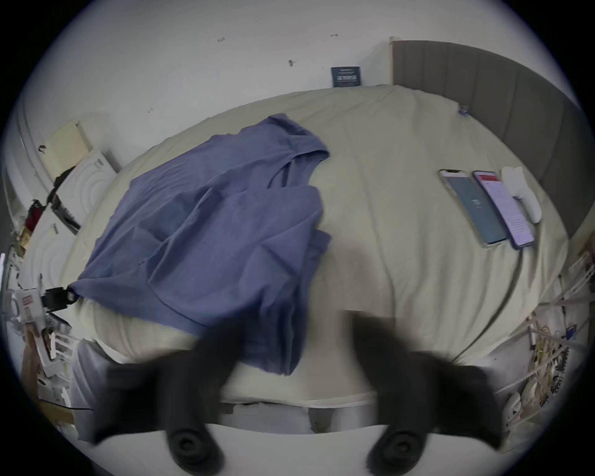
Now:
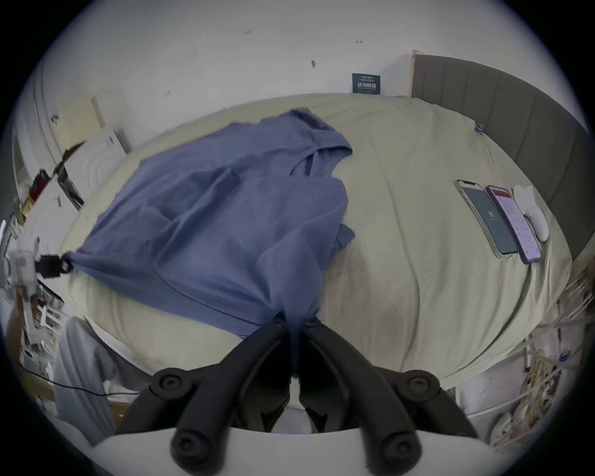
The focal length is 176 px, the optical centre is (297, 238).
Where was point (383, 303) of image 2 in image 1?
[357, 307]
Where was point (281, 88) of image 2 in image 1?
[262, 91]
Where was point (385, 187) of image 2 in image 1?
[361, 188]
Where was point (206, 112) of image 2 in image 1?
[191, 123]
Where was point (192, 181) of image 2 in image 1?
[178, 203]
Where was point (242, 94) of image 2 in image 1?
[224, 102]
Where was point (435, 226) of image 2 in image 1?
[413, 224]
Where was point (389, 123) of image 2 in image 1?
[368, 117]
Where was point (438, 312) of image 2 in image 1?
[417, 313]
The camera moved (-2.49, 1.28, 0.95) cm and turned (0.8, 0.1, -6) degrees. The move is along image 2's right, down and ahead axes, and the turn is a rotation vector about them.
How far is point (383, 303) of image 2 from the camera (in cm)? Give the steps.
In image 1: (357, 307)
Lens distortion: too large to triangulate
Depth ≈ 12.4 cm
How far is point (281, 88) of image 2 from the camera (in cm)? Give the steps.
In image 1: (262, 91)
Lens distortion: too large to triangulate
Depth ≈ 78.5 cm
